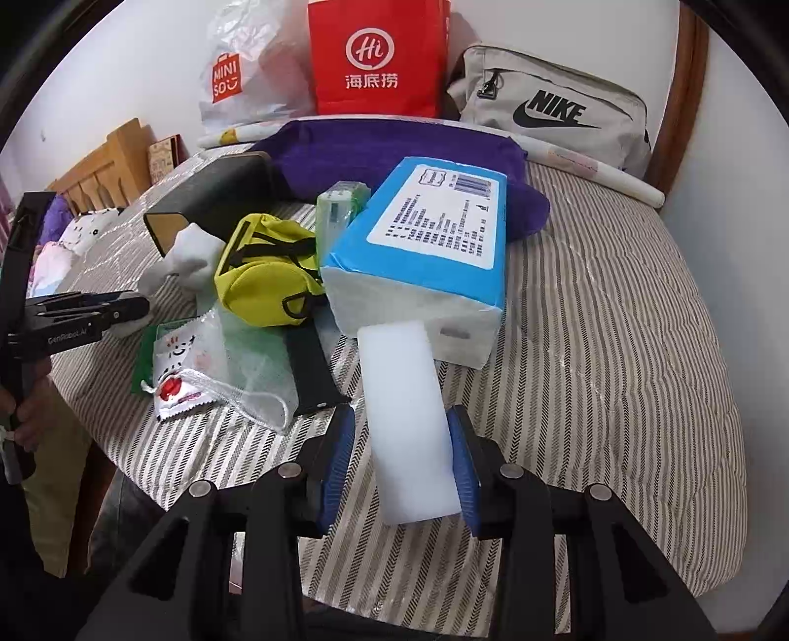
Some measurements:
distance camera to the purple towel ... 0.36 meters
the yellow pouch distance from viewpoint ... 0.15 meters
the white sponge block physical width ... 0.03 meters
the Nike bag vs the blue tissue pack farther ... the Nike bag
